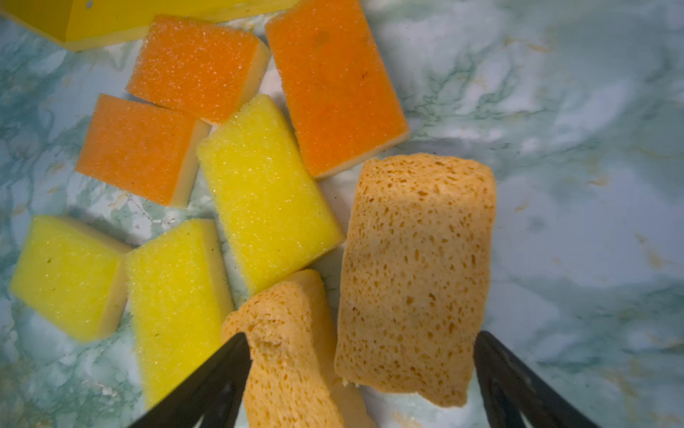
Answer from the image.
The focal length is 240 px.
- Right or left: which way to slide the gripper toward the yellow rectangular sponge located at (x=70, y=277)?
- Left
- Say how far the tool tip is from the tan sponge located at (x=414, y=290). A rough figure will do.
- About 4 cm
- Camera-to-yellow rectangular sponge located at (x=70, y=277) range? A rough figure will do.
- About 20 cm
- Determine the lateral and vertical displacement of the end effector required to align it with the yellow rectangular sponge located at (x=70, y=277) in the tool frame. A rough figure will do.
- Left: 24 cm and down: 5 cm
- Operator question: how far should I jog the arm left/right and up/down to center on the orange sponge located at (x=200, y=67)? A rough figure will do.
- Left: 12 cm and up: 10 cm
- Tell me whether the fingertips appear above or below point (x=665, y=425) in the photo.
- Above
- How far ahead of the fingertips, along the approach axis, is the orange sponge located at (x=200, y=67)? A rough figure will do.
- About 15 cm
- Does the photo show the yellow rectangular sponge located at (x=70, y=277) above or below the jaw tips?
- Above
